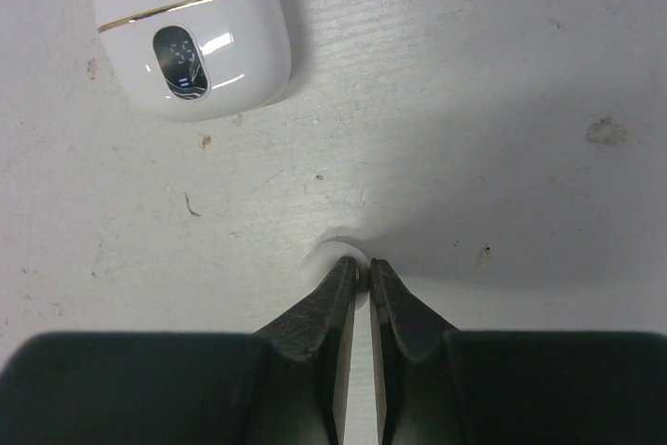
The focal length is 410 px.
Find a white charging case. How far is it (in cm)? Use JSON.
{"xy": [198, 49], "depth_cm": 11.0}
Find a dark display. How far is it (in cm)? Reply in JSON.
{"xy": [173, 43], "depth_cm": 11.0}
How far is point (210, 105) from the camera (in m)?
0.118
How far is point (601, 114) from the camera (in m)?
0.122
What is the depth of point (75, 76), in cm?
14.5
